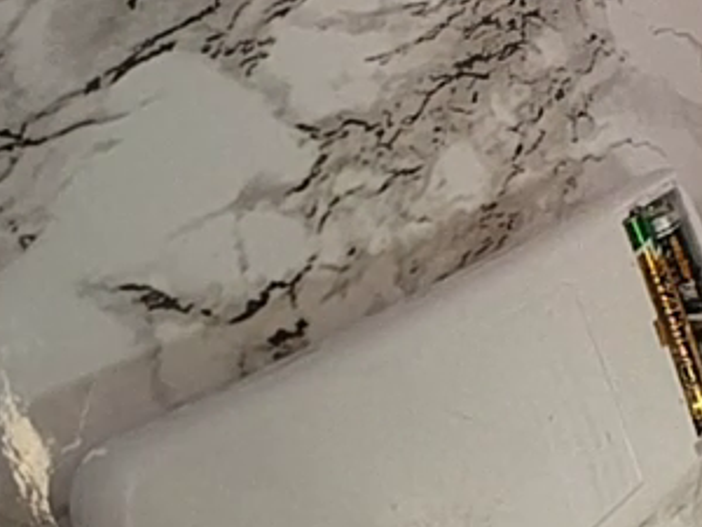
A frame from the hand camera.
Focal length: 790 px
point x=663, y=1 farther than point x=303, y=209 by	64 mm
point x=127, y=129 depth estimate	112 mm
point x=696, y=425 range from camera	141 mm
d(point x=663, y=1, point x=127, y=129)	146 mm
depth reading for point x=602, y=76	168 mm
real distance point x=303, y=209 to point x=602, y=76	84 mm
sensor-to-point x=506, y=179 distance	146 mm
